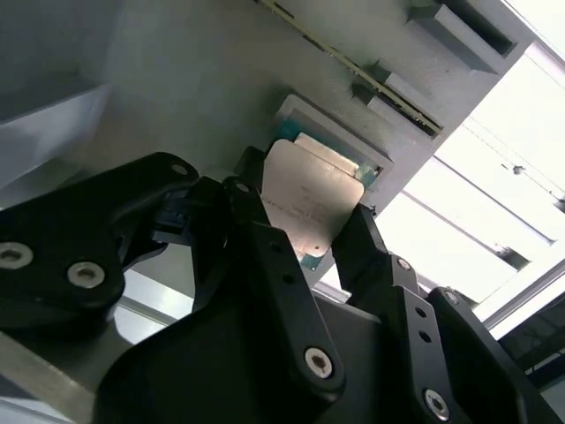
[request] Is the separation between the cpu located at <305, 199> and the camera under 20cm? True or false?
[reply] true
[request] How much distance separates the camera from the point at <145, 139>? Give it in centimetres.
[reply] 16.4cm
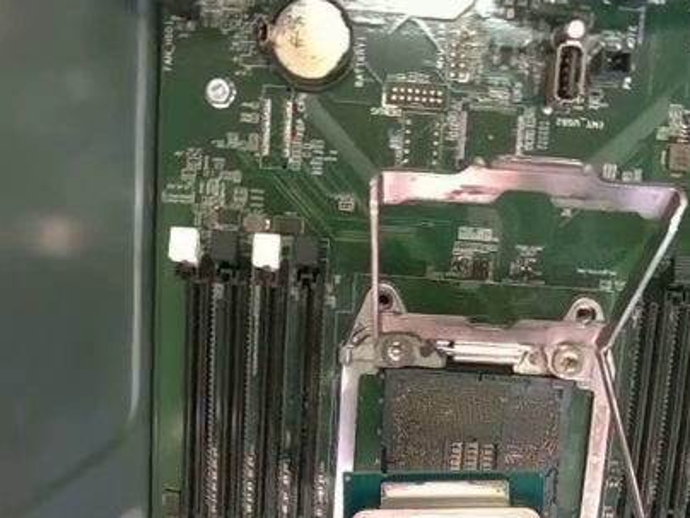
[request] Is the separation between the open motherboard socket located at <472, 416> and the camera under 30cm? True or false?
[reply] true
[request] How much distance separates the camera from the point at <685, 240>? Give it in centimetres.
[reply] 18.0cm
